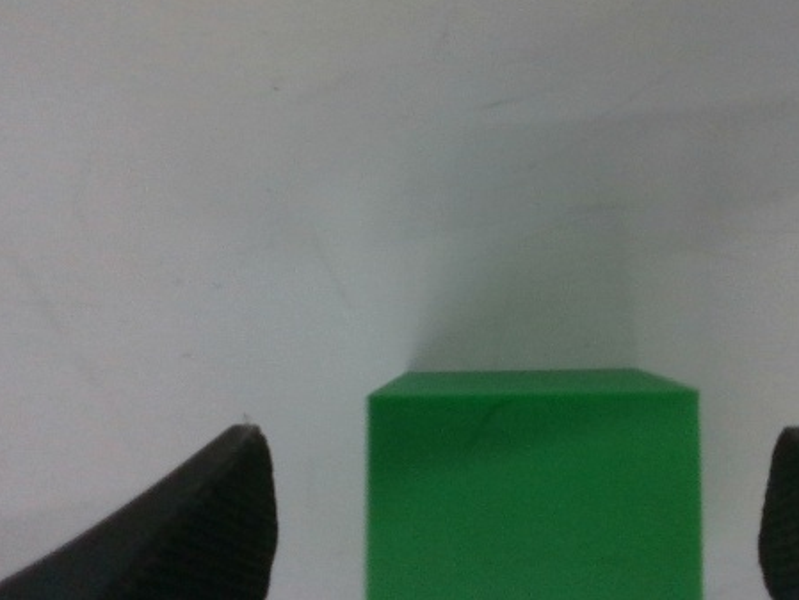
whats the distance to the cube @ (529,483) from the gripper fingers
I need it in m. approx 0.006 m
